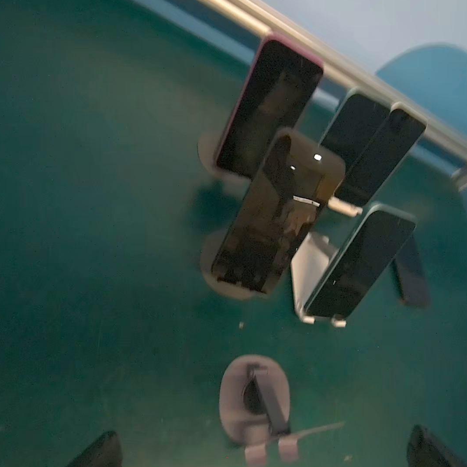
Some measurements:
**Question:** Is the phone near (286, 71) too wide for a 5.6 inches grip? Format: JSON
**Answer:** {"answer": false}

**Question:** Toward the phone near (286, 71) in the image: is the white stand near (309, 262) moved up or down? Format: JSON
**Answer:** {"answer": "up"}

